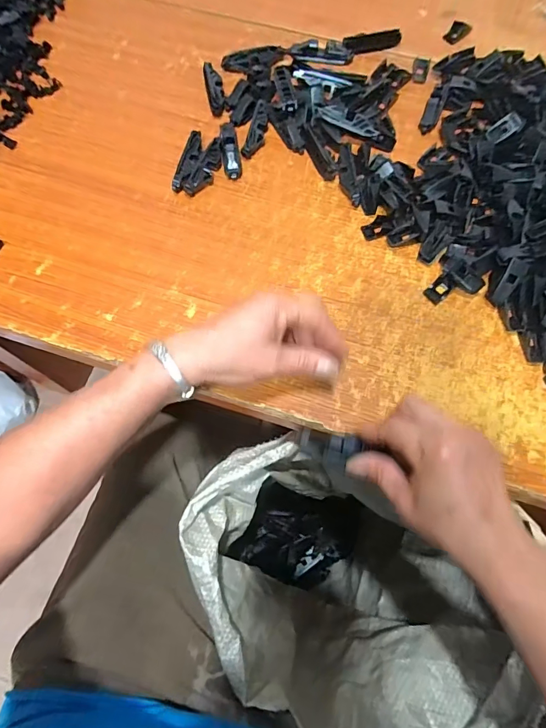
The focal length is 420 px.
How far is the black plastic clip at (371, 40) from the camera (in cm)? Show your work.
Edge pixels: (343, 46), (401, 36)
Actual size ≈ 7.5 cm
Size in pixels = √((401 − 343)² + (46 − 36)²) = 59 px
Depth = focal length × actual size ÷ size in pixels = 420 × 7.5 ÷ 59 = 53.4 cm
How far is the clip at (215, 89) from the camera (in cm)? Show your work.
Edge pixels: (208, 62), (218, 117)
Actual size ≈ 6.6 cm
Size in pixels = √((218 − 208)² + (117 − 62)²) = 56 px
Depth = focal length × actual size ÷ size in pixels = 420 × 6.6 ÷ 56 = 49.5 cm
